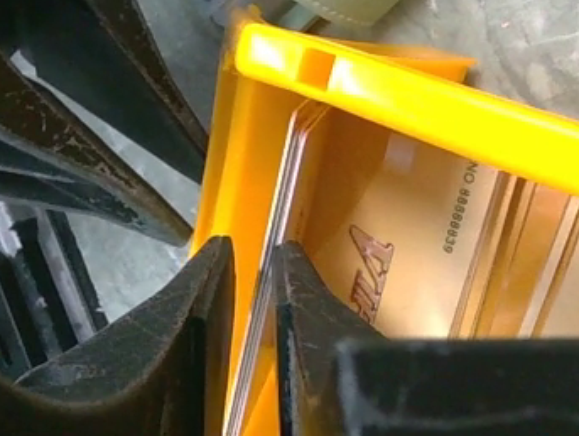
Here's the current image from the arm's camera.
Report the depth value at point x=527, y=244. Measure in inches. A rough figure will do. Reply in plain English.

The camera sees point x=527, y=244 at a depth of 7 in.

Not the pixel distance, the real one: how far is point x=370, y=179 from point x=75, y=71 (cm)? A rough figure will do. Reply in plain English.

The real-world distance between point x=370, y=179 and point x=75, y=71 is approximately 9 cm.

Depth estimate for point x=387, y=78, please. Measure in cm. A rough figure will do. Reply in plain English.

Point x=387, y=78 lies at roughly 11 cm from the camera.

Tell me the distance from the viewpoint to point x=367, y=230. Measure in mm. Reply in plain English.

Along the camera's viewing axis, point x=367, y=230 is 185 mm out.

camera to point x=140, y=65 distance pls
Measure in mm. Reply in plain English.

Relative to the camera, point x=140, y=65 sits at a depth of 173 mm.

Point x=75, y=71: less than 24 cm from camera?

yes

